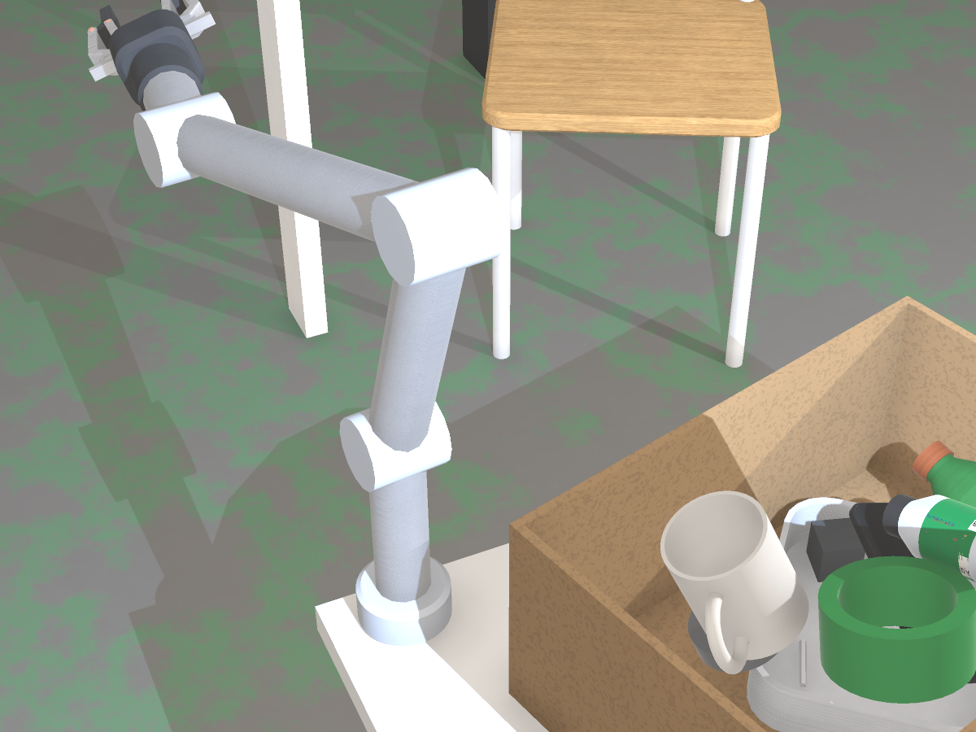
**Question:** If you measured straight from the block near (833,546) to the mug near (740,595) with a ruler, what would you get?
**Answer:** Roughly 19.3 cm.

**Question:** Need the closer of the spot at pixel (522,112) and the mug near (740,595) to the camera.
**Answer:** The mug near (740,595).

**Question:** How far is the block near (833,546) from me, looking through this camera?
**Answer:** Roughly 121.5 cm.

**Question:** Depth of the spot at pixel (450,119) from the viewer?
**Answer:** Roughly 323.1 cm.

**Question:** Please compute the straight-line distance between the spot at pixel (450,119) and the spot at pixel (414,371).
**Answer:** Roughly 228.4 cm.

